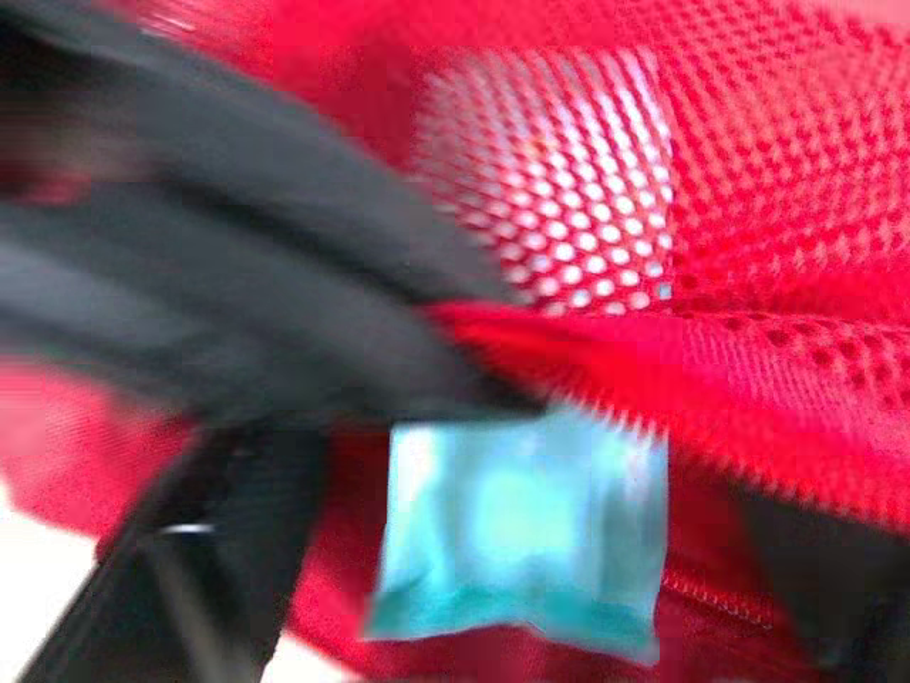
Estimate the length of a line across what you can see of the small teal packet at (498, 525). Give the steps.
Physical size ≈ 4.2 cm
Edge pixels: (387, 516), (666, 541)
Apparent size = √((666 - 387)² + (541 - 516)²) = 280 px
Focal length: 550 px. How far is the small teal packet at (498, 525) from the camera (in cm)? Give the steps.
Depth = focal length × physical size / apparent size = 550 × 4.2 / 280 = 8.2 cm
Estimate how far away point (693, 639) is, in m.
0.082
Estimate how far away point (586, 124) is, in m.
0.095
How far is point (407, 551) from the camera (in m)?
0.080
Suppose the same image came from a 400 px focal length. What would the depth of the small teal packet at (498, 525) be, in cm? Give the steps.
Depth = focal length × physical size / apparent size = 400 × 4.2 / 280 = 6.0 cm
